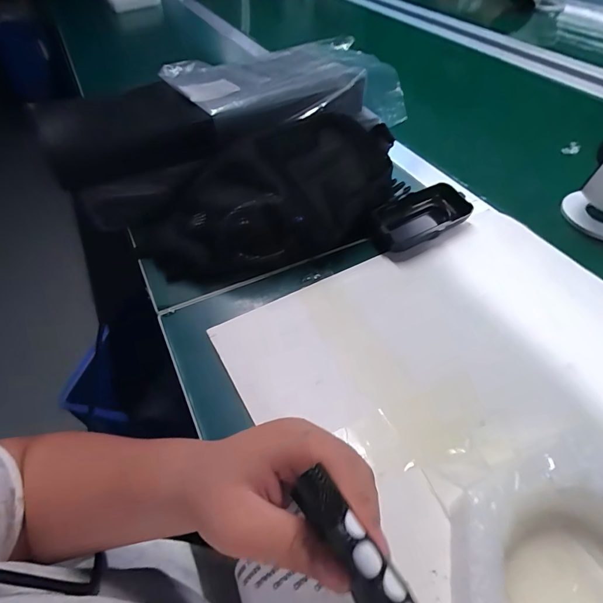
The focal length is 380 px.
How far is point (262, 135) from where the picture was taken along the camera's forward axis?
0.402m

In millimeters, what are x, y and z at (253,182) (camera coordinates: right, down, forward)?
(-48, -119, 383)

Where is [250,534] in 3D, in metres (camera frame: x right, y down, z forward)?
(-0.022, 0.101, 0.166)

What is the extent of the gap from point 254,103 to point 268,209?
0.122 metres

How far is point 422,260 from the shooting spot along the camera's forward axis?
394mm

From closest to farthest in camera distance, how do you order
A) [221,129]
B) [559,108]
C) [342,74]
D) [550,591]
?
[550,591] → [221,129] → [342,74] → [559,108]

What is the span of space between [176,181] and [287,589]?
1.211ft

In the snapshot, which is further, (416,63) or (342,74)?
(416,63)

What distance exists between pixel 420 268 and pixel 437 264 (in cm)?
1.8

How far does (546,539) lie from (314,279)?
0.256m

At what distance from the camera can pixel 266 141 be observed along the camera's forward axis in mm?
403

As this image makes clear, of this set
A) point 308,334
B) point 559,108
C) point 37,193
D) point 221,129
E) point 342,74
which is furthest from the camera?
point 37,193

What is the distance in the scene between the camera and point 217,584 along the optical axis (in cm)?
34.3

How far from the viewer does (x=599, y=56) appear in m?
1.019

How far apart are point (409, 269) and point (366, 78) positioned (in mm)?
247

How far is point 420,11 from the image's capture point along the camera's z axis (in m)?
1.027

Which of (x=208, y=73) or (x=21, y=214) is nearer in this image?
(x=208, y=73)

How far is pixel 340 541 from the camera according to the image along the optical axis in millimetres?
141

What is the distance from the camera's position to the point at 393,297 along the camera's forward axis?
0.378 m

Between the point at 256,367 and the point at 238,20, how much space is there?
92.80 inches

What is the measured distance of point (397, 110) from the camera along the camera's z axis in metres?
0.488

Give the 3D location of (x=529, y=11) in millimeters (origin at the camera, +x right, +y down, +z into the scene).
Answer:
(609, -773, 1026)

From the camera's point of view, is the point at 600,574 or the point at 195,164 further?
the point at 195,164
